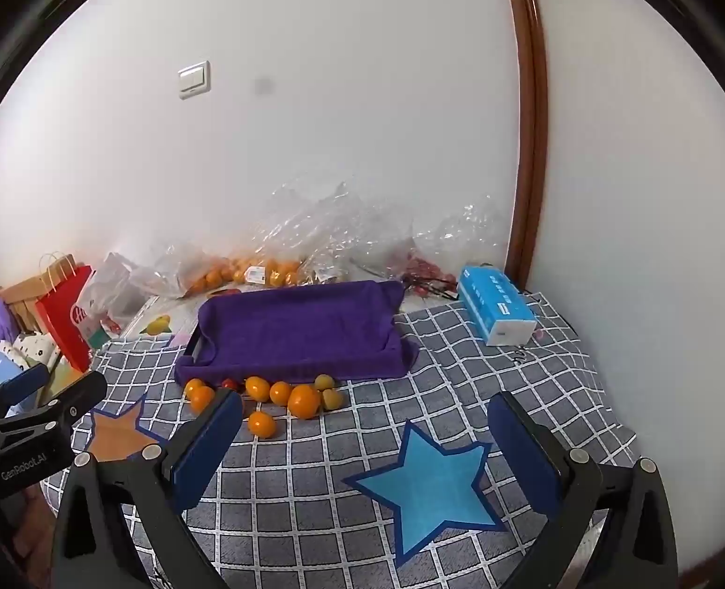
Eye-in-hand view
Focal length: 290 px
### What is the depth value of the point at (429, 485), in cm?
It's 24.7 centimetres away.

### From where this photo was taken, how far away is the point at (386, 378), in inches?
The camera is 15.3 inches from the point at (386, 378).

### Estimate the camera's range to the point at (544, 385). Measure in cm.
34.0 centimetres from the camera.

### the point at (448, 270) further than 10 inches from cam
Yes.

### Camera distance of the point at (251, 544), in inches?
Around 7.3 inches.

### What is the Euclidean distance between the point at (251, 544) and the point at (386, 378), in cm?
It comes to 27.8 centimetres.

